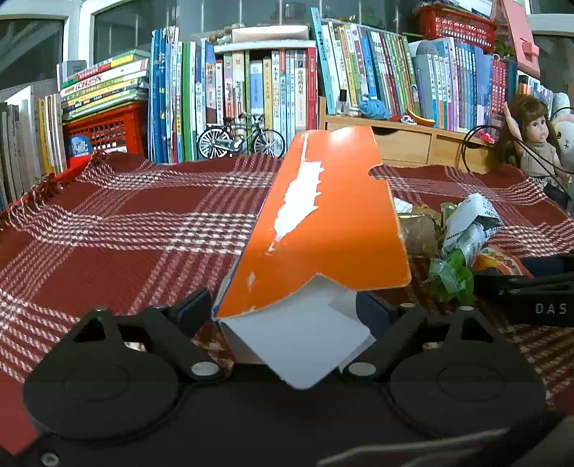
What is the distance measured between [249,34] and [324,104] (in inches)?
8.62

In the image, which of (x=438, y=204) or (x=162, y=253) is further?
(x=438, y=204)

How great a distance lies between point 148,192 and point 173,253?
17.3cm

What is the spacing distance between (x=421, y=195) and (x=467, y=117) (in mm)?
354

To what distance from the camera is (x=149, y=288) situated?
0.596ft

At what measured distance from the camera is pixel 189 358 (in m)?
0.062

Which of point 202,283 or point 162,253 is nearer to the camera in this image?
point 202,283

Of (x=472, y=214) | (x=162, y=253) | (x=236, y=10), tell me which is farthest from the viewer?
(x=236, y=10)

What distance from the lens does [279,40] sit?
1.442 feet

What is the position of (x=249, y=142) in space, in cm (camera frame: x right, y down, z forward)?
(-7.2, -16.8, 52.1)

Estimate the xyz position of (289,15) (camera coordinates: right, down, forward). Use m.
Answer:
(0.013, -0.618, 0.609)

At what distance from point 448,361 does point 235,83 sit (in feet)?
1.823

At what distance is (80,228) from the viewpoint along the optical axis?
0.250 metres

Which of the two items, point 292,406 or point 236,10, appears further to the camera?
point 236,10

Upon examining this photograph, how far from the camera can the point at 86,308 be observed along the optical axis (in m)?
0.154

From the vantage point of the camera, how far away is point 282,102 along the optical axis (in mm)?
506

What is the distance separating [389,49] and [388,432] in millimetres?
643

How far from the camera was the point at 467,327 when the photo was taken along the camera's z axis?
2.85 inches

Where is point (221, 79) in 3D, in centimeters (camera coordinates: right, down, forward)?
(-12.8, -29.4, 47.2)

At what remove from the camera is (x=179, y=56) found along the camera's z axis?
425 mm

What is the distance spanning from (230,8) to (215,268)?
793mm

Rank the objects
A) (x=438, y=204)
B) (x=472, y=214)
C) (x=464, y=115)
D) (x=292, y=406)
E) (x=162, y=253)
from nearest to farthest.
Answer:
(x=292, y=406), (x=472, y=214), (x=162, y=253), (x=438, y=204), (x=464, y=115)

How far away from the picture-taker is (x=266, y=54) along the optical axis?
0.465 metres
